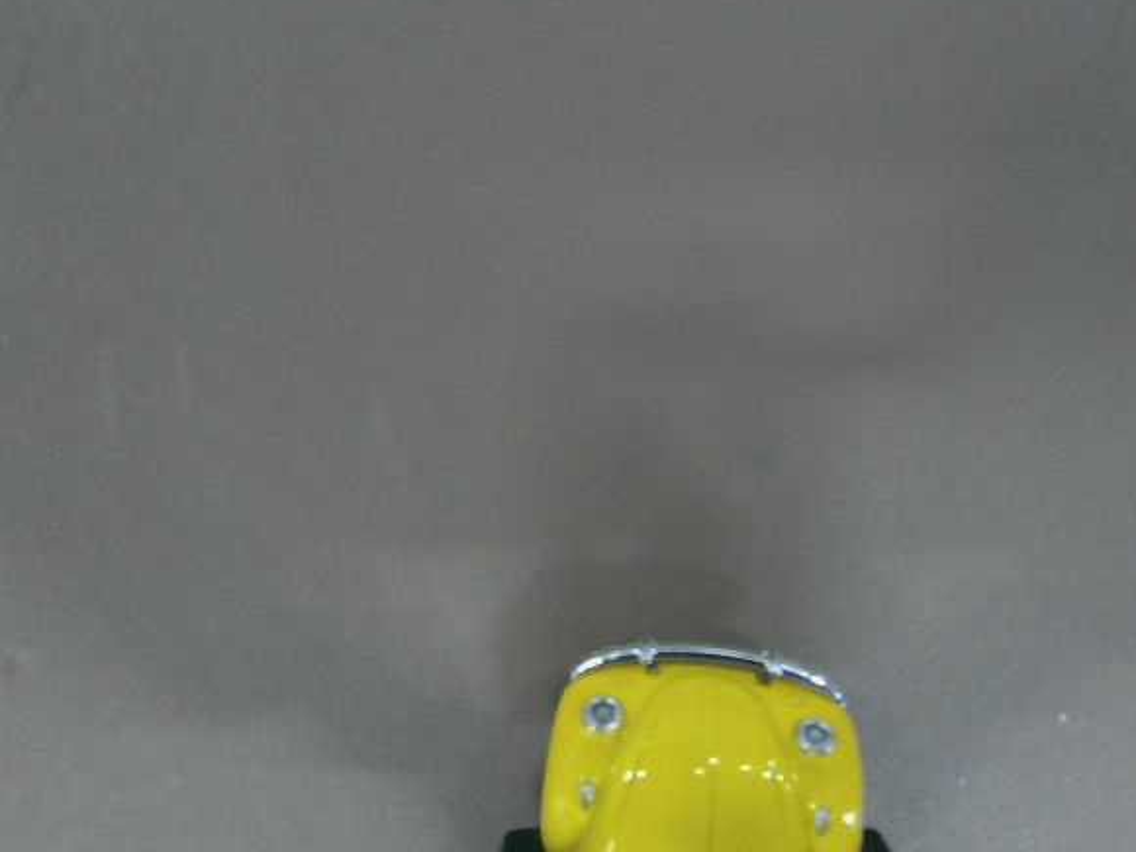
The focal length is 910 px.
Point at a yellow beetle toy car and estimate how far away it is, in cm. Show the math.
Pixel: (690, 745)
Edges: (551, 747), (856, 747)
Span in the image = 856 - 551 = 305 px
Real span ≈ 4.4 cm
Depth = focal length · real span / span in the image = 910 · 4.4 / 305 = 13.1 cm
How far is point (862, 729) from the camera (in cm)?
16.2
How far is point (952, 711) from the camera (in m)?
0.163
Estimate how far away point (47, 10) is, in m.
0.146
